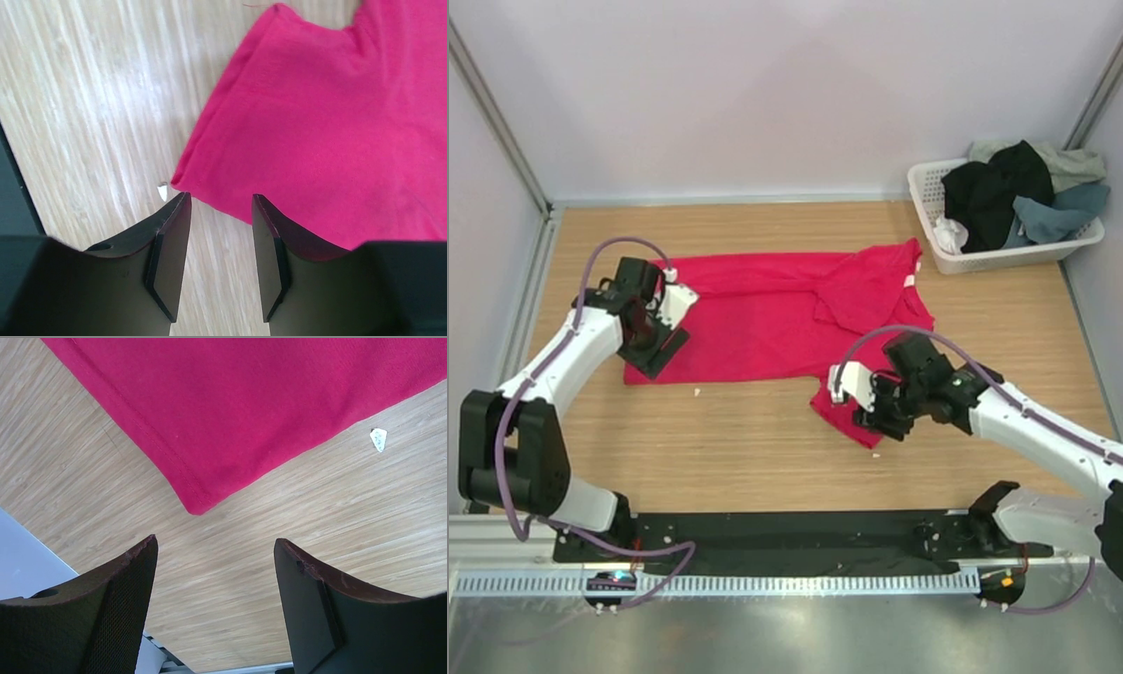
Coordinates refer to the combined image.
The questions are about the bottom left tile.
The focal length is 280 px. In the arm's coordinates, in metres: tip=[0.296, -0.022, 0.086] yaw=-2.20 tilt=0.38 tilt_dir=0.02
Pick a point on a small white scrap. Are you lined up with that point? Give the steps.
Small white scrap: at (377, 438)
Spot straight below the gripper: (241, 482)
Offset right in the image ≈ 0.086 m
Offset up in the image ≈ 0.039 m
Image right, in the arm's axes = (cos(yaw), sin(yaw)) = (cos(-2.20), sin(-2.20)) = (-0.589, -0.808)
Image up, in the arm's axes = (-sin(yaw), cos(yaw)) = (0.808, -0.589)
Move = offset right × image right + offset up × image up = 0.086 × (-0.589, -0.808) + 0.039 × (0.808, -0.589) = (-0.019, -0.092) m
Goal = tip + move = (0.296, -0.022) + (-0.019, -0.092) = (0.277, -0.114) m
Distance to move = √((-0.019)² + (-0.092)²) = 0.094 m
Lined up (within 0.02 m)? 0.094 ≥ 0.02, so no
